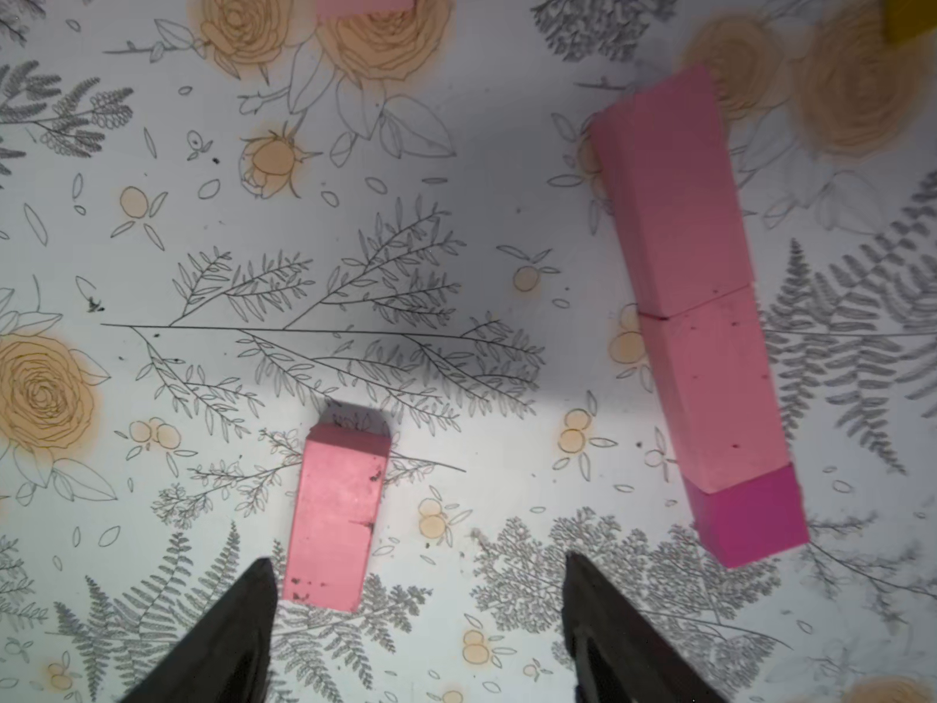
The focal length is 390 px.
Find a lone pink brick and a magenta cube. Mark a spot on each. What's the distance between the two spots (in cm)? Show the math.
Lone pink brick: pixel (338, 524), depth ≈ 13.8 cm
Magenta cube: pixel (749, 516), depth ≈ 13.5 cm
Offset across the image ≈ 14.1 cm
Depth offset = 13.8 − 13.5 = 0.3 cm
Distance = √(offset across the image² + depth offset²) = √(14.1² + 0.3²) = 14.1 cm
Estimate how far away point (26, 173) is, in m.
0.129
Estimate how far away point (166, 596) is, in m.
0.163
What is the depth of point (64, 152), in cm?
12.8
